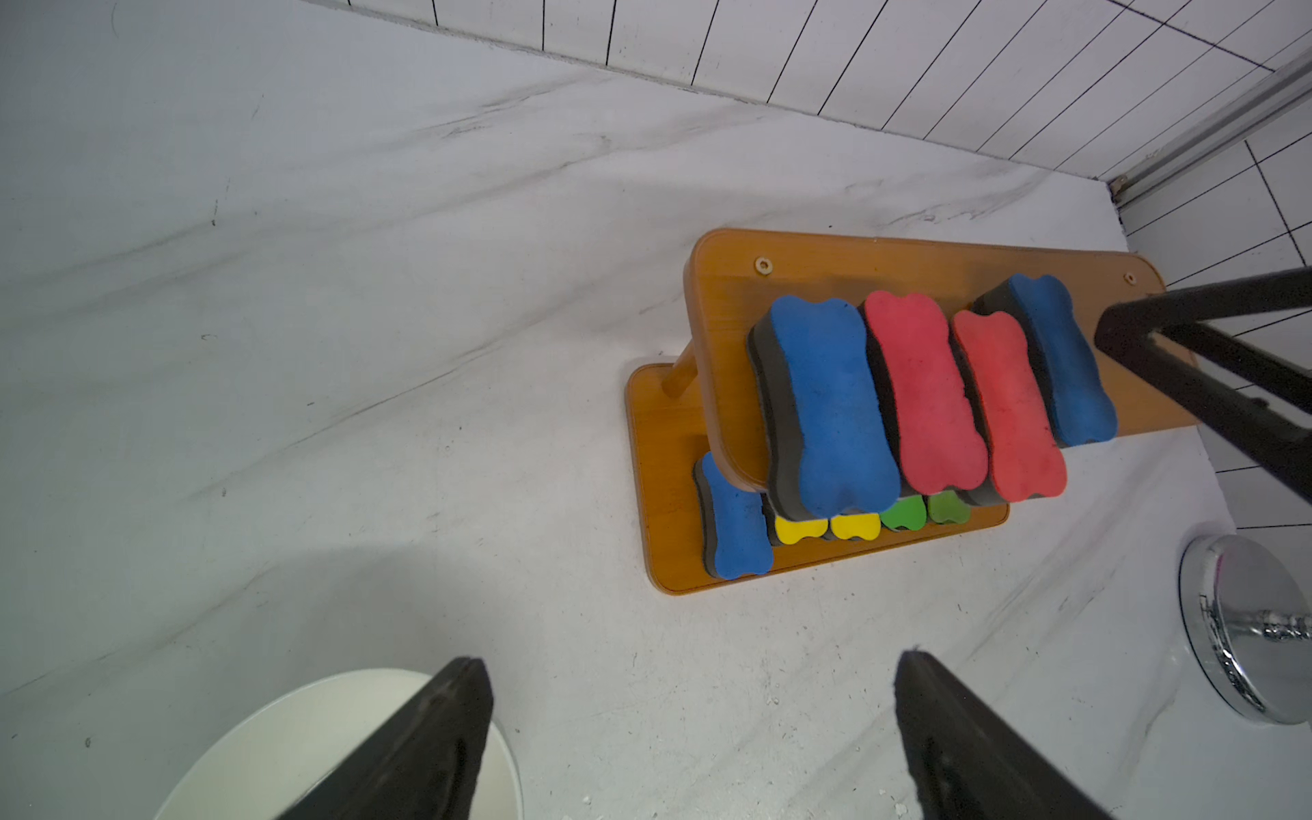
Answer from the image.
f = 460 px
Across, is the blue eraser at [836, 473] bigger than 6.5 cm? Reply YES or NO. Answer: NO
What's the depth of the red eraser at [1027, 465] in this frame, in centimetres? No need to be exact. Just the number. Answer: 17
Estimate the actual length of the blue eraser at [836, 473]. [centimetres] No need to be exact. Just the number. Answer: 7
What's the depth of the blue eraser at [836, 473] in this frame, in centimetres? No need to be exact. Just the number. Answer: 14
